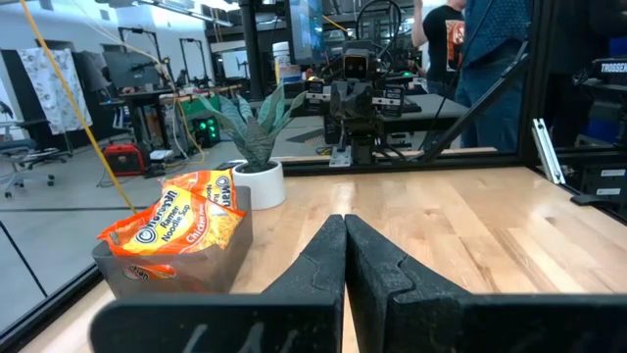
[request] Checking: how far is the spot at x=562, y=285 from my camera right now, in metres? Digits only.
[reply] 0.3
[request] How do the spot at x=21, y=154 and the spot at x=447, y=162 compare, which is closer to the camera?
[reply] spot at x=447, y=162
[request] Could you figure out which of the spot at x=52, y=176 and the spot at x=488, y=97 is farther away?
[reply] spot at x=52, y=176
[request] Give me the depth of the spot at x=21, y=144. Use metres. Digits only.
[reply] 4.3
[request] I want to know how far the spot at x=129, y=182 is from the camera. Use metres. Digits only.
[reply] 3.8
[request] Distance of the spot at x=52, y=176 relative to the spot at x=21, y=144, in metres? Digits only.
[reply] 0.7
